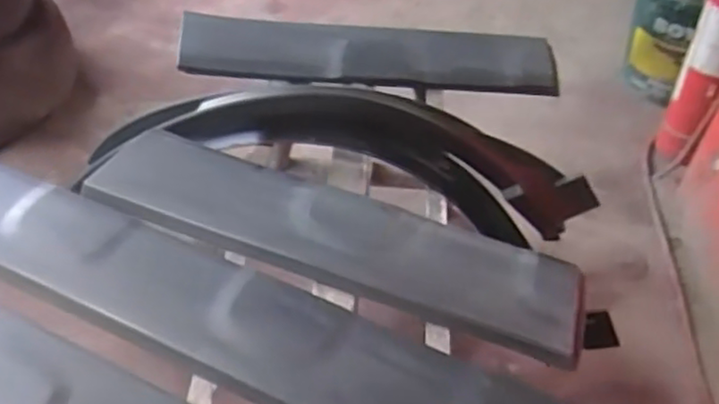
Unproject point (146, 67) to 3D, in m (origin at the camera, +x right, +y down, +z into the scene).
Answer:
(-0.541, -0.342, 1.705)

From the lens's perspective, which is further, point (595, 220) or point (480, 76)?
point (595, 220)

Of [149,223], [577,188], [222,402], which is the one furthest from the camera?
[577,188]

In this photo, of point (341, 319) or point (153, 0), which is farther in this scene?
point (153, 0)

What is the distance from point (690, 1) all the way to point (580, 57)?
0.883ft

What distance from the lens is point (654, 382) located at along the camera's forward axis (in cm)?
110.5

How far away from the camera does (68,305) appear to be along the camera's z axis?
0.71 meters

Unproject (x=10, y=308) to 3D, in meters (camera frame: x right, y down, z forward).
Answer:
(-0.361, 0.111, 0.695)

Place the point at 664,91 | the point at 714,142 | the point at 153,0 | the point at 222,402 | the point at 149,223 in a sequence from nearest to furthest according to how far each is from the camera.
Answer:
the point at 222,402 < the point at 149,223 < the point at 714,142 < the point at 664,91 < the point at 153,0

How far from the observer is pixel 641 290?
3.965 ft

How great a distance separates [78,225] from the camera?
0.77m

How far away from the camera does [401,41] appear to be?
1.06m

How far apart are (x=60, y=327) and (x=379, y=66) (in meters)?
0.59

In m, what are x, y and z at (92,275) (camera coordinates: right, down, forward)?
(-0.291, 0.081, 0.734)

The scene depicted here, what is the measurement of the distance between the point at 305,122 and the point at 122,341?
1.187 feet

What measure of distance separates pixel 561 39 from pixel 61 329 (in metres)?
1.36

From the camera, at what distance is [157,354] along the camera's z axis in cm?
68.5

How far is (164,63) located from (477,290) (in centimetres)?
125.0

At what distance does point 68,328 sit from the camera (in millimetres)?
687

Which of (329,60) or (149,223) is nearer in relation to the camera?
(149,223)

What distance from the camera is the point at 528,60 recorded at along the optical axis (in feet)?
3.39

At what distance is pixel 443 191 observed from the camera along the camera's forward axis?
35.51 inches

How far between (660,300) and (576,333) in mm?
546
